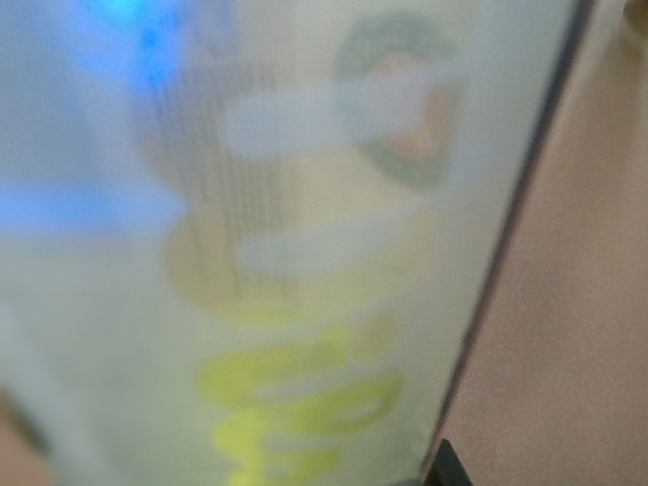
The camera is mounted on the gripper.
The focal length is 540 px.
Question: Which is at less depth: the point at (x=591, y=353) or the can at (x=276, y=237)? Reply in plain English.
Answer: The can at (x=276, y=237), by the look of it.

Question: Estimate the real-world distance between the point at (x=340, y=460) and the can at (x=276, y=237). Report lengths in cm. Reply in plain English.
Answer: I'd say 4.0 cm.

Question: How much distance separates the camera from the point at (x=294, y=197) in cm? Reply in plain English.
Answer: It's 8.3 cm away.

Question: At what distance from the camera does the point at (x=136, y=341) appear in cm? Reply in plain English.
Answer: About 7.7 cm.

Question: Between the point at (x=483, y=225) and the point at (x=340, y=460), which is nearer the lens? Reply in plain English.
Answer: The point at (x=340, y=460), I think.

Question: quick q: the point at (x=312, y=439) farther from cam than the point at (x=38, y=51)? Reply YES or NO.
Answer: YES.

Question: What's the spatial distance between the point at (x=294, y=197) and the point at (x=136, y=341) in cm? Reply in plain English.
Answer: 3.2 cm or so.

